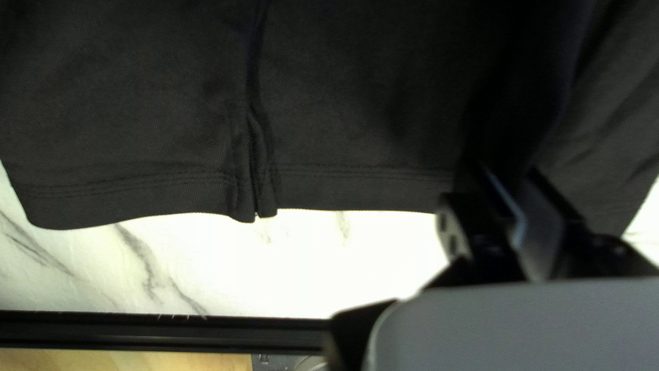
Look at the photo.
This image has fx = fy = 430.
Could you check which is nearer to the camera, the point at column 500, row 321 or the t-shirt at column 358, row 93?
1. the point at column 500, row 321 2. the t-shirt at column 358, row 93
1
